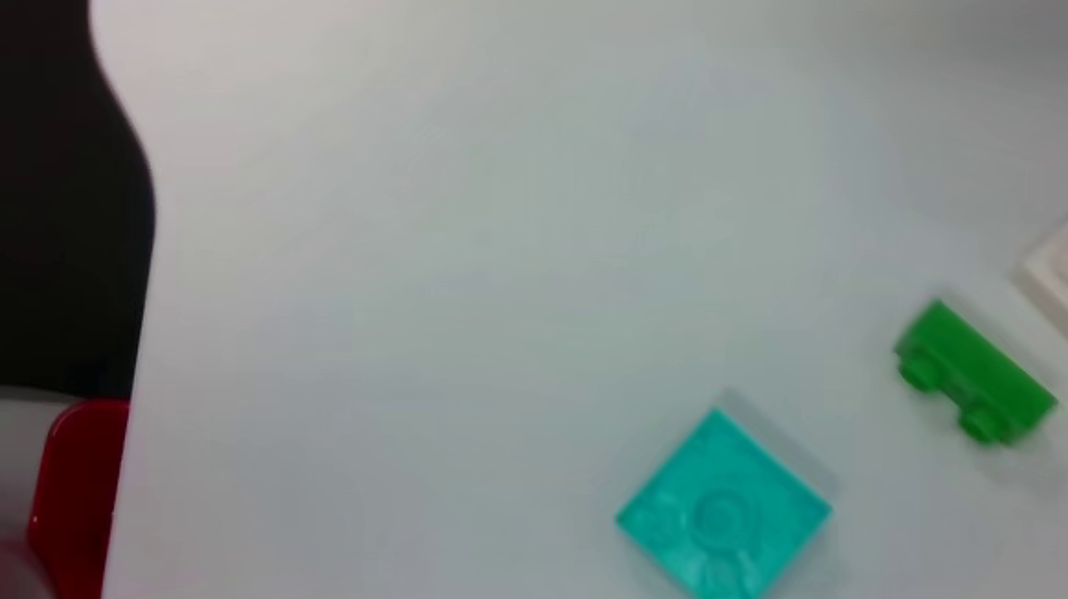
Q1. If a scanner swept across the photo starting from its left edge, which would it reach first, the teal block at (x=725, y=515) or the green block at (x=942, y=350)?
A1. the teal block

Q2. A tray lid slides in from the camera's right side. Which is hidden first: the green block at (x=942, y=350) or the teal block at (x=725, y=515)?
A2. the green block

